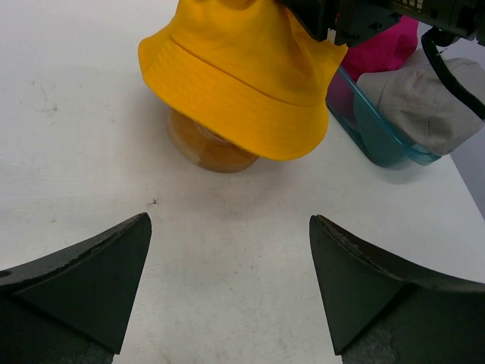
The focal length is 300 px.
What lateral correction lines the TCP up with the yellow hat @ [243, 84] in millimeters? Relative to the jaws, the side-to-side position of the yellow hat @ [243, 84] is 4 millimeters to the right.
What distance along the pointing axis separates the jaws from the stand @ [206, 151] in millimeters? Measured along the approach axis, the fingertips are short of the stand @ [206, 151] by 207 millimeters.
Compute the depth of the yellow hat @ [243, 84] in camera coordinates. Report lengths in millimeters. The yellow hat @ [243, 84] is at a depth of 283 millimeters.
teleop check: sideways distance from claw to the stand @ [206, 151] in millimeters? The lateral move that lines the hand up with the stand @ [206, 151] is 44 millimeters to the left.
